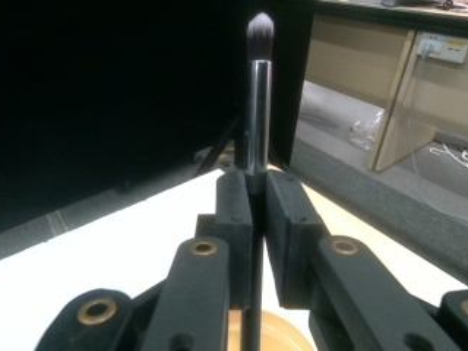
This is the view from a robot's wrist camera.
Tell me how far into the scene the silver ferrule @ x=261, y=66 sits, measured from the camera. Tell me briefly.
The camera sees the silver ferrule @ x=261, y=66 at a depth of 8.2 centimeters.
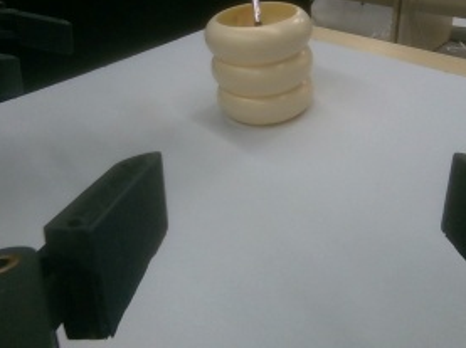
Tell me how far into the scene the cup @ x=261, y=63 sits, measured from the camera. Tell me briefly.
The camera sees the cup @ x=261, y=63 at a depth of 32.6 centimeters.
